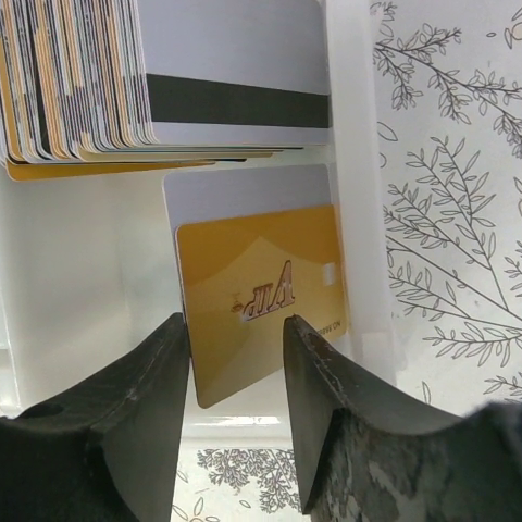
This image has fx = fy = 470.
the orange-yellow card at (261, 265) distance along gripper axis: 1.1 centimeters
